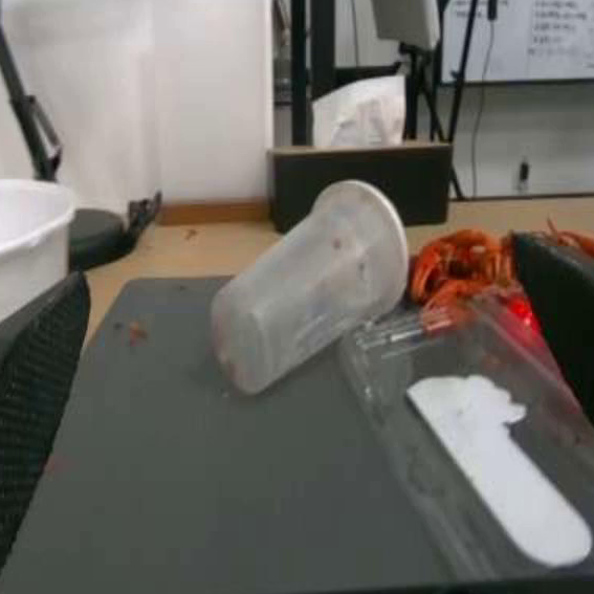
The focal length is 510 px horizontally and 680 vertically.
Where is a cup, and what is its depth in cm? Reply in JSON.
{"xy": [307, 300], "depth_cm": 34.2}
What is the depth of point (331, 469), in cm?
27.5
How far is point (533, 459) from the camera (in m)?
0.266
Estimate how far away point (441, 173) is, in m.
0.641
